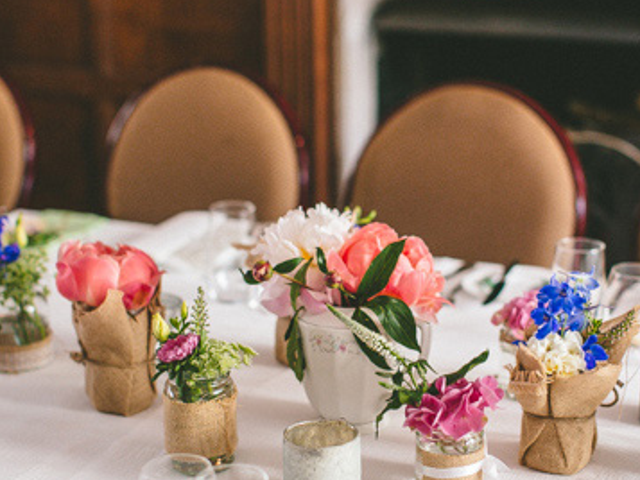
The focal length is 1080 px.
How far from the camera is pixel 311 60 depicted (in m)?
3.15

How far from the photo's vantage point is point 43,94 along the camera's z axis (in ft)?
12.0

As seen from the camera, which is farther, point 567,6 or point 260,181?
point 567,6

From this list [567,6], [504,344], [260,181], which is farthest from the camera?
[567,6]

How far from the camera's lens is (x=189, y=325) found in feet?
3.50

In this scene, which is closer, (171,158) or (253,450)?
(253,450)

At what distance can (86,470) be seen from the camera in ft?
3.58

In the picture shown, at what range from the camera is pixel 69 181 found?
3724 mm

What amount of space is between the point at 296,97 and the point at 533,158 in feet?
4.47

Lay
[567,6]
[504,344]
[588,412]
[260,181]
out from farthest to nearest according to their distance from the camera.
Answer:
1. [567,6]
2. [260,181]
3. [504,344]
4. [588,412]

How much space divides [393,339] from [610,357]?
21 centimetres

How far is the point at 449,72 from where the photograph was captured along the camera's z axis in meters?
3.32

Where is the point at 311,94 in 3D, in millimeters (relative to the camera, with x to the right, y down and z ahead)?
(-26, -429, 3187)

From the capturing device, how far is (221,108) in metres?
2.25

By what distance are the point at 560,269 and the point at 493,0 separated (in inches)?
70.4

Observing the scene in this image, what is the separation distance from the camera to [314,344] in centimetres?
111

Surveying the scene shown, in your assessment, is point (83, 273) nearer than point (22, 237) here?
Yes

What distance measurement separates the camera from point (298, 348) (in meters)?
1.11

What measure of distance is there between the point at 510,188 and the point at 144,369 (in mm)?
966

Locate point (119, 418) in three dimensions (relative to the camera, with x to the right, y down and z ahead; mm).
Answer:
(-222, 197, 1203)

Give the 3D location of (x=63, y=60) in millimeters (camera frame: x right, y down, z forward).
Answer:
(-841, -591, 3600)

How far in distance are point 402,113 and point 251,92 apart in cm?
35

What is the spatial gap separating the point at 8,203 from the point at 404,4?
4.36 feet
